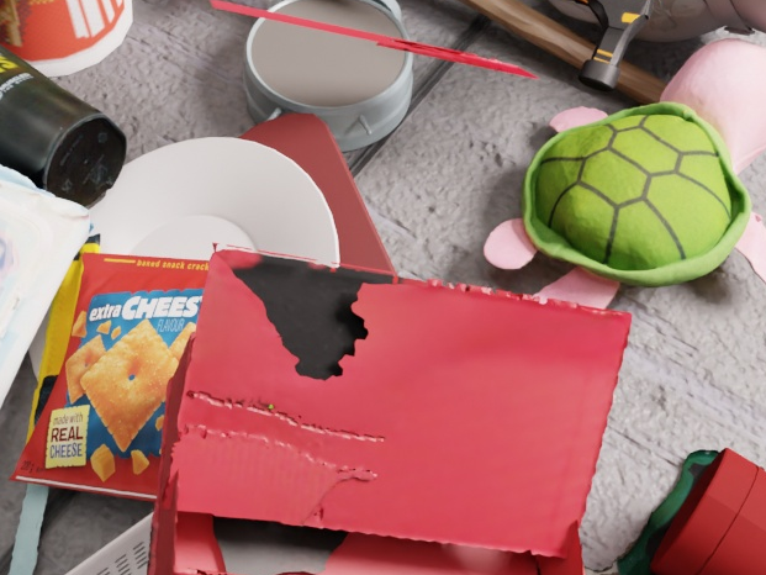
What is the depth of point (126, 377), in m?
0.622
